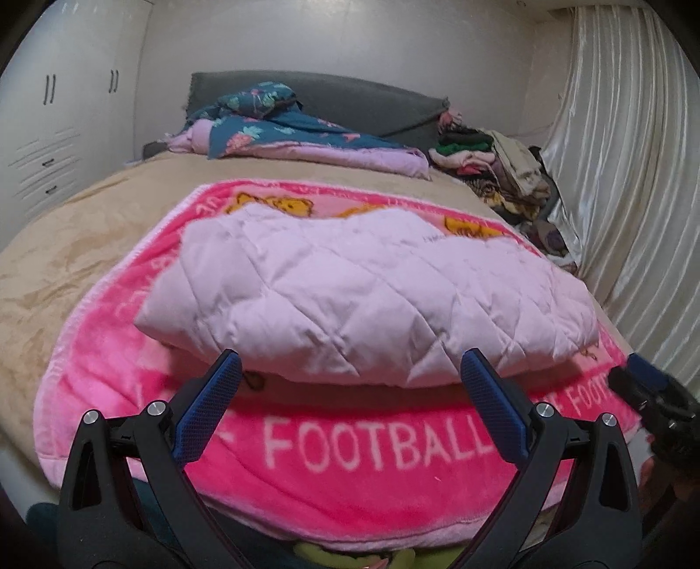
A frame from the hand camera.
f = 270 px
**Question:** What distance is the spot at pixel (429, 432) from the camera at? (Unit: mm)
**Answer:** about 228 millimetres

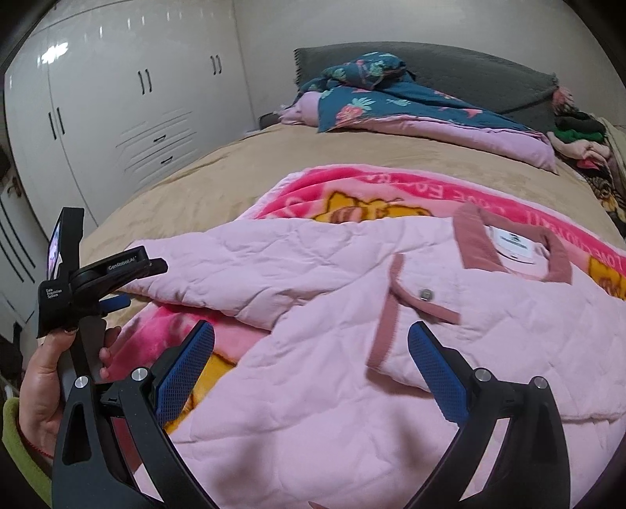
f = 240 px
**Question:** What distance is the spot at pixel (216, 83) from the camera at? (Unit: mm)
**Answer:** about 1749 millimetres

